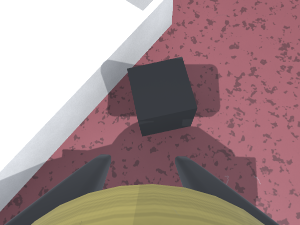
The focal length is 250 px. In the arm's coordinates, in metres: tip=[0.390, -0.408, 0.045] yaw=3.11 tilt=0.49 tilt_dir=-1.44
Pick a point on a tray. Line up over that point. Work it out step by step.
Tray: at (42, 70)
Where the gripper would land: (144, 162)
Error right in the image ≈ -0.077 m
Error up in the image ≈ 0.068 m
Image right, in the arm's axes = (cos(yaw), sin(yaw)) = (cos(3.11), sin(3.11)) = (-1.000, 0.032)
Image up, in the arm's axes = (-sin(yaw), cos(yaw)) = (-0.032, -1.000)
Move = error right × image right + error up × image up = -0.077 × (-1.000, 0.032) + 0.068 × (-0.032, -1.000) = (0.075, -0.070) m
New position = tip + move = (0.390, -0.408) + (0.075, -0.070) = (0.465, -0.478) m
Length of the move = √(0.075² + (-0.070)²) = 0.103 m
Already lined up (within 0.02 m)? 0.103 ≥ 0.02, so no
